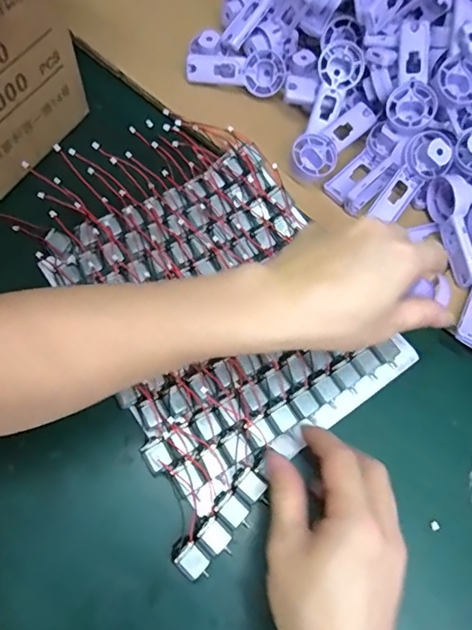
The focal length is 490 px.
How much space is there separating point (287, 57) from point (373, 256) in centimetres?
29.2

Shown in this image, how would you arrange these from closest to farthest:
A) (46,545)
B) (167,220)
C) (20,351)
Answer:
1. (20,351)
2. (46,545)
3. (167,220)

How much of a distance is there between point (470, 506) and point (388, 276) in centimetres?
19.8

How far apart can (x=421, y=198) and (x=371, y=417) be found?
19.7cm

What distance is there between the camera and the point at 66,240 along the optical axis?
408mm

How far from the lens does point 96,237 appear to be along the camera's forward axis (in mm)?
404

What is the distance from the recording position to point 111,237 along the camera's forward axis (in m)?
0.407

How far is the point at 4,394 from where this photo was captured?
25.6 centimetres

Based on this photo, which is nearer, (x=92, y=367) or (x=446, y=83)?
(x=92, y=367)

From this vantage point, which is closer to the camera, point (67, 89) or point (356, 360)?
point (356, 360)

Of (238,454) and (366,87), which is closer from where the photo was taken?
(238,454)

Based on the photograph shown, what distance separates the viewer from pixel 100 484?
35.2 cm

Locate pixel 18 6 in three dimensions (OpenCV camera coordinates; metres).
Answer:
(-0.150, -0.212, 0.339)

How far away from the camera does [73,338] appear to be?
26.1 centimetres

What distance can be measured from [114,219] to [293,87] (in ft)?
0.662

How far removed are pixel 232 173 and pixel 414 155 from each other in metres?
0.154

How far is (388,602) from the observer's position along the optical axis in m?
0.259

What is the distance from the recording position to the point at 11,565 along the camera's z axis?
0.331m

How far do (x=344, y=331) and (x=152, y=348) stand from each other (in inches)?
4.23

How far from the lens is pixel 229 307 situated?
0.271m

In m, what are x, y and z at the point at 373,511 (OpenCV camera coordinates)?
(0.076, 0.109, 0.274)

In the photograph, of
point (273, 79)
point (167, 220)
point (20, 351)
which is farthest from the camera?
point (273, 79)

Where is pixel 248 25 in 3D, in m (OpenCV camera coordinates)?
(0.012, -0.274, 0.467)
